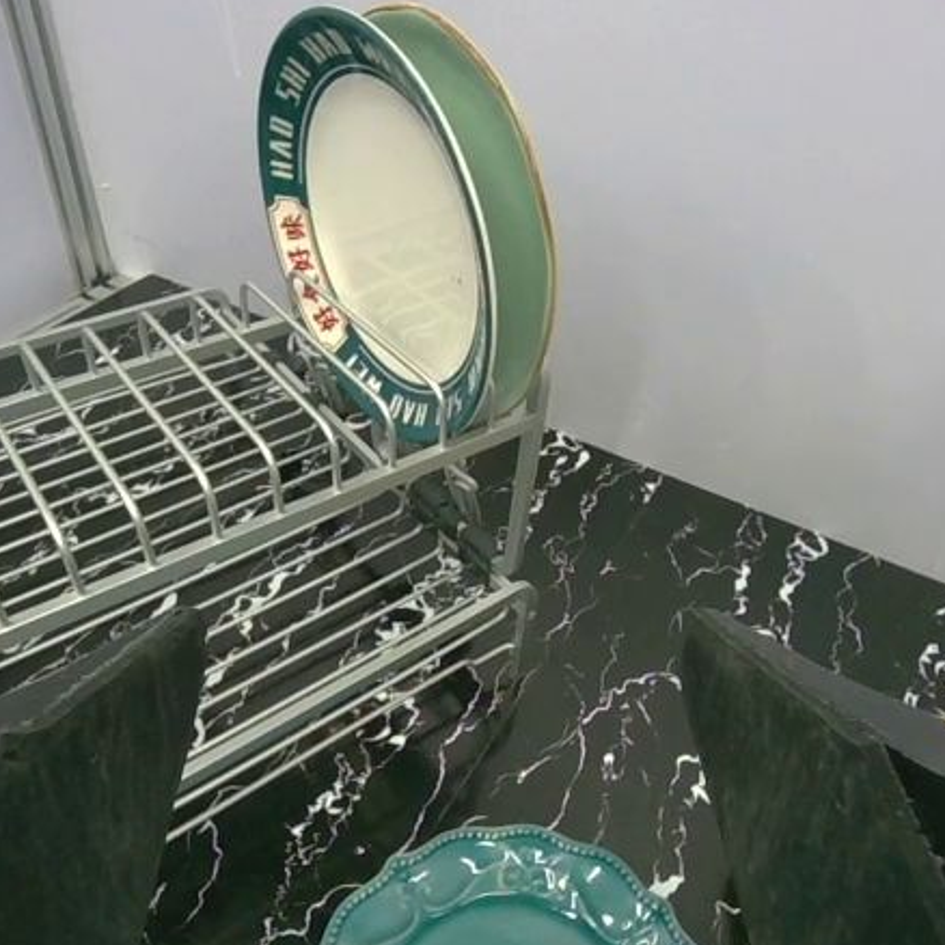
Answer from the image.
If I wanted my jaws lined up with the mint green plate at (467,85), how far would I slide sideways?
Right: 1.0 cm.

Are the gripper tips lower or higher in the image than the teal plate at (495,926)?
Higher.

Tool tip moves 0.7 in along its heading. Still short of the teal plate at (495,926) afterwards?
Yep.

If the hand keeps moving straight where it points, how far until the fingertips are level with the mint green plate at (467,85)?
26.2 cm.

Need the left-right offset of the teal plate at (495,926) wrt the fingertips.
Right: 2.6 cm.

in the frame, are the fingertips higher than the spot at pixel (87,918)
Yep.

